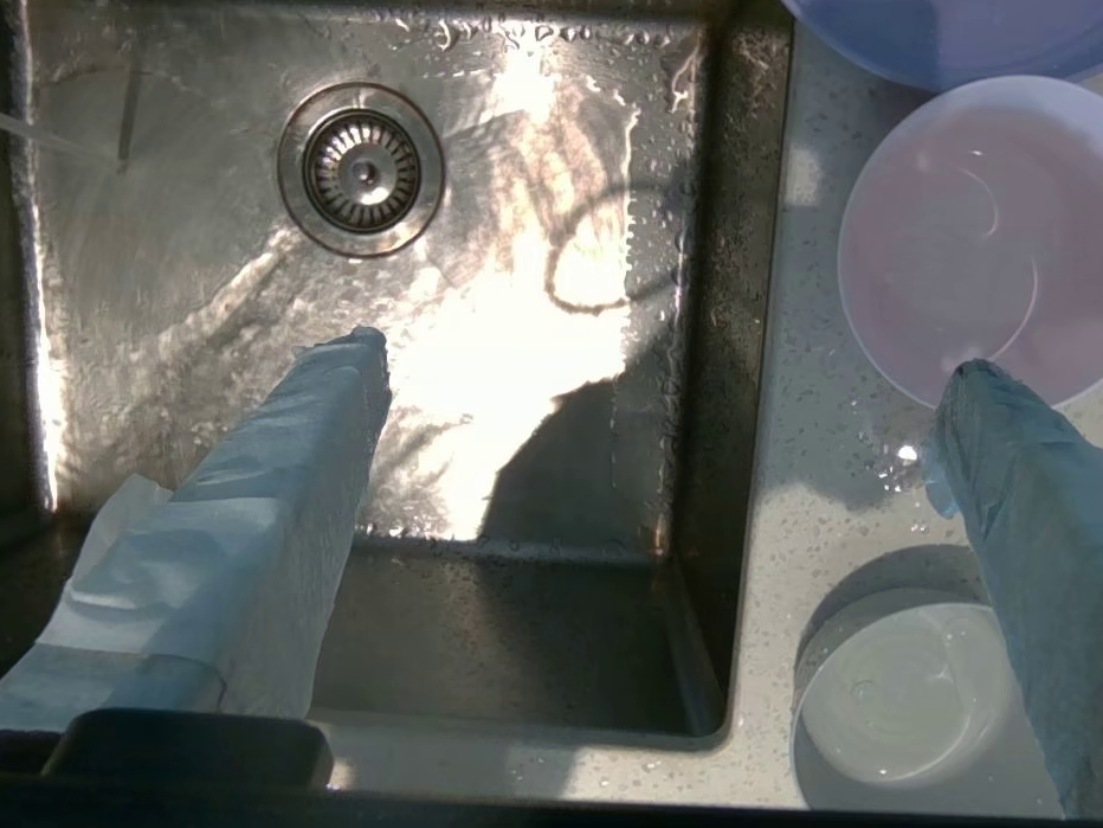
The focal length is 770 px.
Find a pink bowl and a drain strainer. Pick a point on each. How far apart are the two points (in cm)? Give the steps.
Pink bowl: pixel (1007, 251), depth ≈ 31.1 cm
Drain strainer: pixel (360, 154), depth ≈ 53.9 cm
Offset in the image plane ≈ 35.1 cm
Depth offset = 53.9 - 31.1 = 22.8 cm
Straight-line distance = √(offset in the image plane² + depth offset²) = √(35.1² + 22.8²) = 41.9 cm
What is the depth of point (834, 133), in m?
0.31
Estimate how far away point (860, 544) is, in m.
0.34
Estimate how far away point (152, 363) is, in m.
0.56
